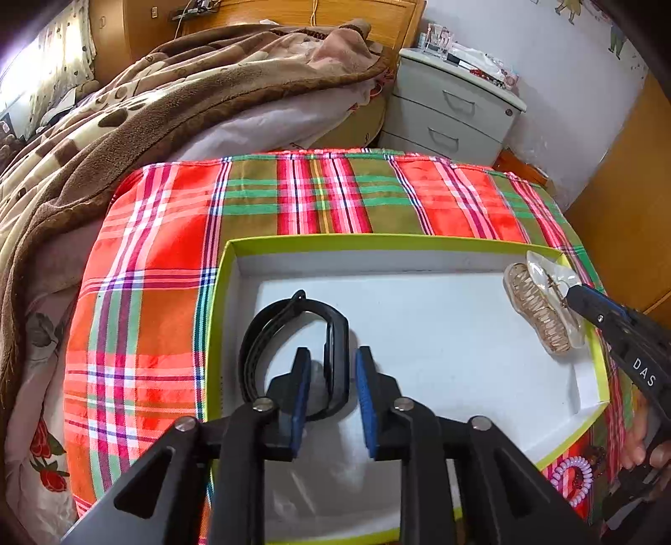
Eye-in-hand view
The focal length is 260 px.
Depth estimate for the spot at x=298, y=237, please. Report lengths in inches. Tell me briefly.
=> The z-distance from the camera to the spot at x=298, y=237 is 5 in.
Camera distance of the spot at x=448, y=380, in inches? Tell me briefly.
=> Relative to the camera, the spot at x=448, y=380 sits at a depth of 5 in.
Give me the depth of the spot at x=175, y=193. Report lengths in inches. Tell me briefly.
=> From the lens, the spot at x=175, y=193 is about 7 in away.
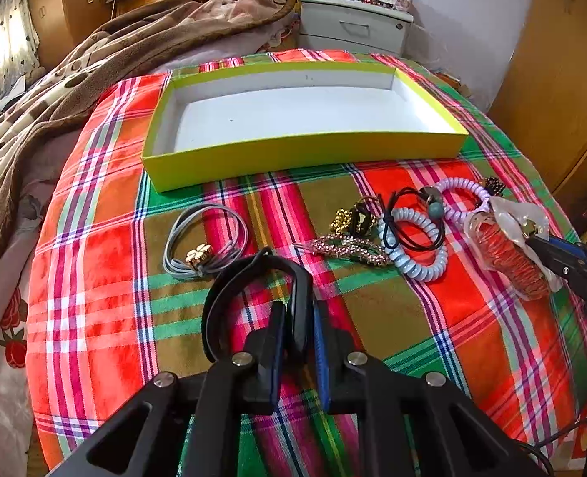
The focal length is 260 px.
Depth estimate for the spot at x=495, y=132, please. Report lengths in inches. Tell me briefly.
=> The z-distance from the camera to the spot at x=495, y=132 is 10 in.
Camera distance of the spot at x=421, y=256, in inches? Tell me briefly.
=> Relative to the camera, the spot at x=421, y=256 sits at a depth of 6 in.
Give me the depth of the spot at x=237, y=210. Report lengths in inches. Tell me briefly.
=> From the lens, the spot at x=237, y=210 is about 6 in away.
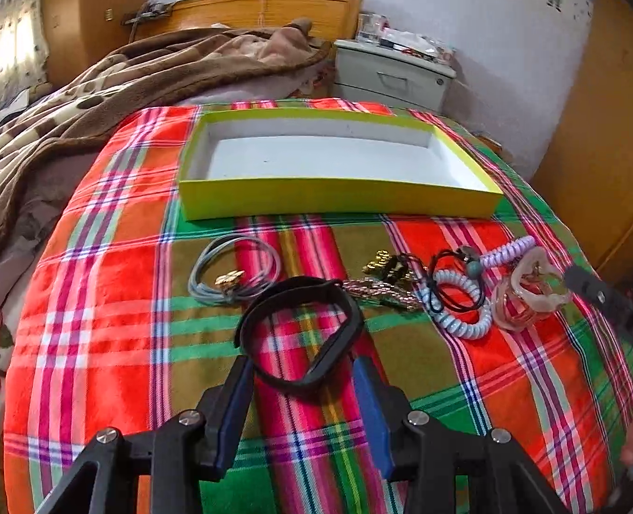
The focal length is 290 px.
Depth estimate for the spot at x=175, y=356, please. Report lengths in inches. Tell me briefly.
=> The z-distance from the camera to the spot at x=175, y=356 is 5 in.
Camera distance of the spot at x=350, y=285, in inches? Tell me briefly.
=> Relative to the camera, the spot at x=350, y=285 sits at a depth of 7 in.
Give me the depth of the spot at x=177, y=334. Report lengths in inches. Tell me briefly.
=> From the lens, the spot at x=177, y=334 is about 5 in away.
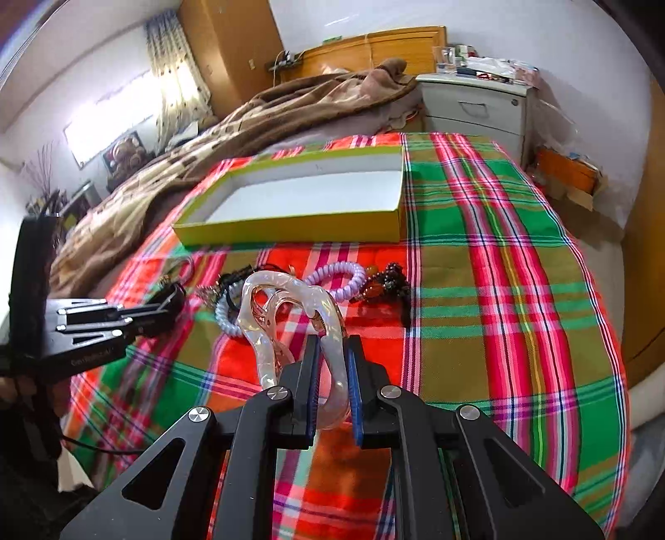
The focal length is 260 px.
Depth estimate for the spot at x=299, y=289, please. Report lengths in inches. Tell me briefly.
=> The z-distance from the camera to the spot at x=299, y=289 is 5 in.
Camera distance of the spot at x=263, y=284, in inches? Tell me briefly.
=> Relative to the camera, the spot at x=263, y=284 sits at a depth of 5 in.
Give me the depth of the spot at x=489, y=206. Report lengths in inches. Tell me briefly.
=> From the lens, the spot at x=489, y=206 is about 8 in away.
